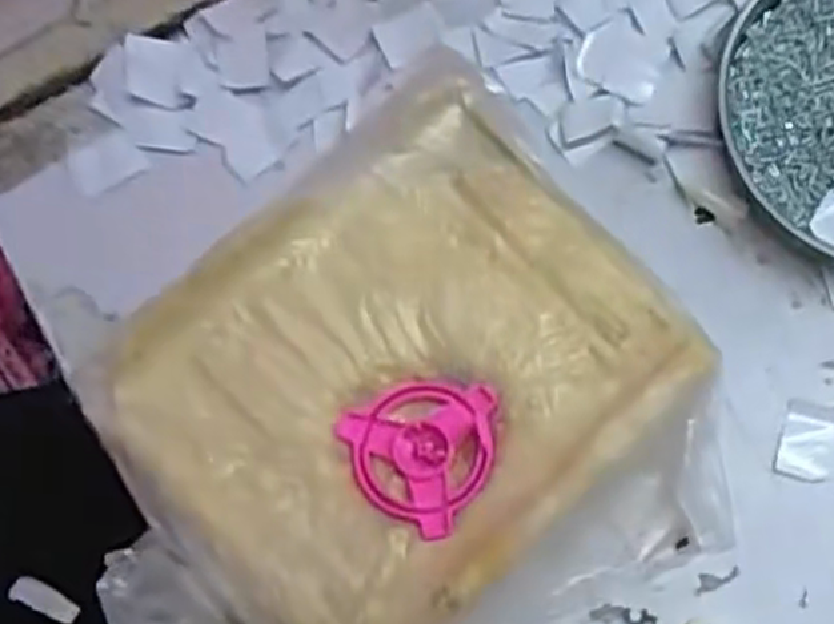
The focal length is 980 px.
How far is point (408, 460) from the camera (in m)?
0.35
